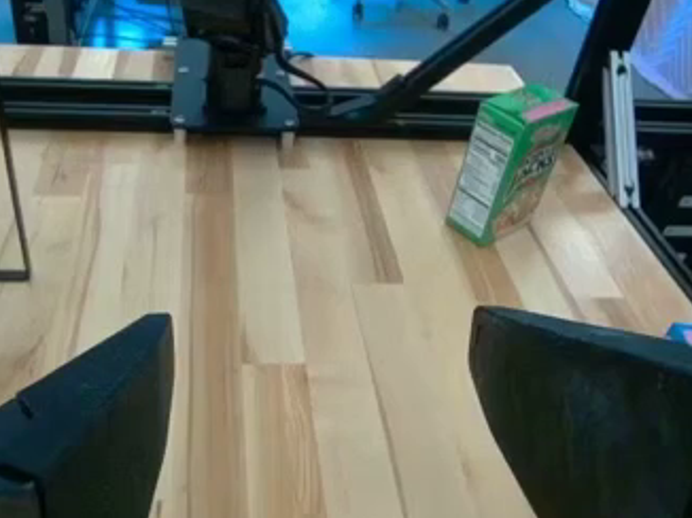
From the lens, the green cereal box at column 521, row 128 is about 52.3 centimetres away.
